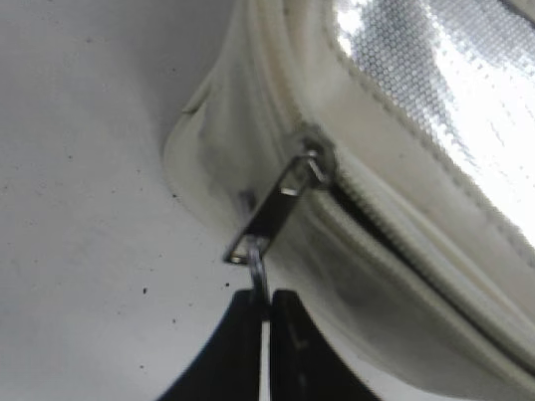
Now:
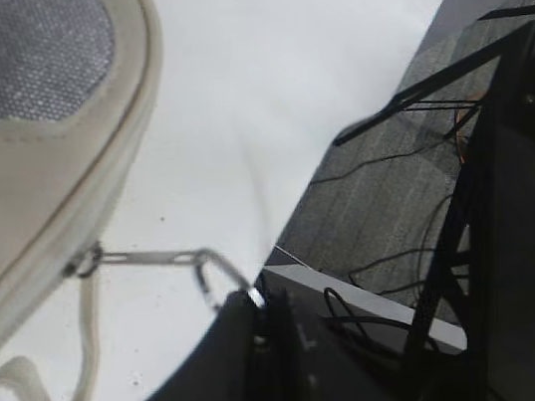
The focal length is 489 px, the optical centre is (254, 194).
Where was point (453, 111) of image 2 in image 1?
out of view
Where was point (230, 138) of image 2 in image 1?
out of view
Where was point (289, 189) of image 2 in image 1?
out of view
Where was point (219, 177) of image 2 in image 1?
out of view
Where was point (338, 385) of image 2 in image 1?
on the gripper
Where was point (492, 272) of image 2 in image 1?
out of view
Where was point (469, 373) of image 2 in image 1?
out of view
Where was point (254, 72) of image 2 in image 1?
out of view
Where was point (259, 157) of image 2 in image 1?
out of view
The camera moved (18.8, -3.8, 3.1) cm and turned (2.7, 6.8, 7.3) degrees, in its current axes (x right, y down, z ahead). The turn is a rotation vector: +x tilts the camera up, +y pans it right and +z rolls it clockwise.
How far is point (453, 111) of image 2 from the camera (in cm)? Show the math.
Same point in image 1: out of view, so can't triangulate
Estimated depth ≈ 138.9 cm
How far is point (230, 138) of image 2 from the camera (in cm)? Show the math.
Same point in image 1: out of view, so can't triangulate
Estimated depth ≈ 29.9 cm
